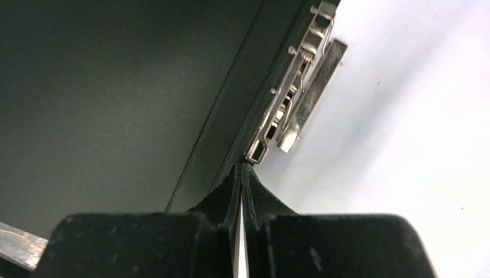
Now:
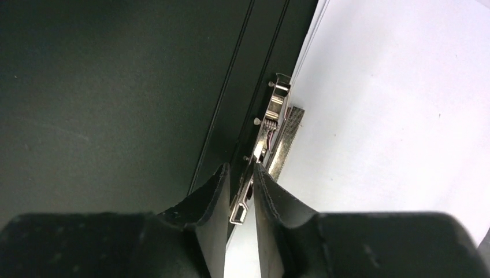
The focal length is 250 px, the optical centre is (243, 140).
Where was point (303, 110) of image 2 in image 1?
[345, 46]
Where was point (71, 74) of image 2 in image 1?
out of view
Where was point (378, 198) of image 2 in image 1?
[420, 167]
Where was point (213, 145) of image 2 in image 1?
[240, 72]
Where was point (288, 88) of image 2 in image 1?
[331, 18]
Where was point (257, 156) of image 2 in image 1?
[286, 91]
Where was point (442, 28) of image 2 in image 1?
out of view
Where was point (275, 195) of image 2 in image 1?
on the gripper
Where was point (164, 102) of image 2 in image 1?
[196, 17]
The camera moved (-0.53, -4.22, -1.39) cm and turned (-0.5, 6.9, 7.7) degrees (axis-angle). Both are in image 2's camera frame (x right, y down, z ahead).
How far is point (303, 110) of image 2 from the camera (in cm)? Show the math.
Match in image 1: (345, 46)
Lens distortion: small
With the camera's turn undone = (345, 46) rotated by (0.5, -6.9, -7.7) degrees = (299, 37)
Shift in y = 37 - 110 = -73 px
Pixels from centre = 37 - 140 = -103 px
Depth = (focal length × move down - pixels from centre × move ahead) / shift = (250 × (-4.22) - (-103) × (-1.39)) / (-73) = (-1055 - 143.17) / (-73) = -1198.17 / (-73) = 16.4 cm
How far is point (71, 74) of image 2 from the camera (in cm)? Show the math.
Match in image 1: out of view, so can't triangulate
Estimated depth ≈ 13.6 cm
